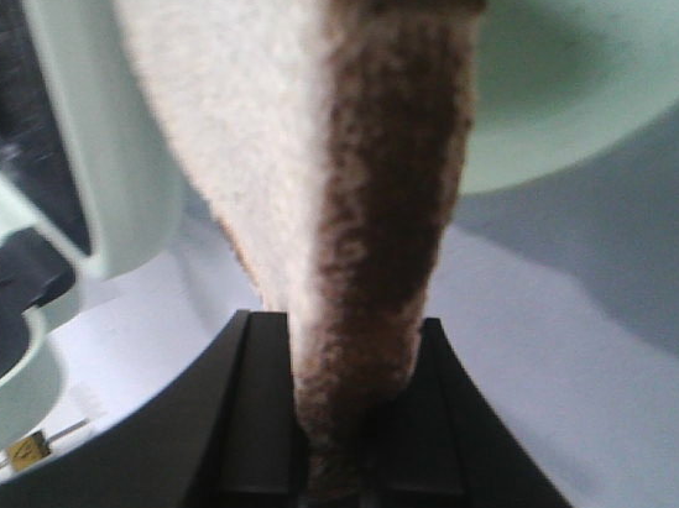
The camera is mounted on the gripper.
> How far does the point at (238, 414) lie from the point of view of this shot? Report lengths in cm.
Roughly 8.9 centimetres.
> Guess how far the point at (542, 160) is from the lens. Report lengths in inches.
Roughly 5.2 inches.
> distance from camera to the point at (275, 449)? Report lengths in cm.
Roughly 8.3 centimetres.
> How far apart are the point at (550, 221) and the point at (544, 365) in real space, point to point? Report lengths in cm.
Roughly 4.1 centimetres.
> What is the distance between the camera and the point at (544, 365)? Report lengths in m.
Roughly 0.159 metres.
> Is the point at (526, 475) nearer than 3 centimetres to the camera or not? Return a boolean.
False
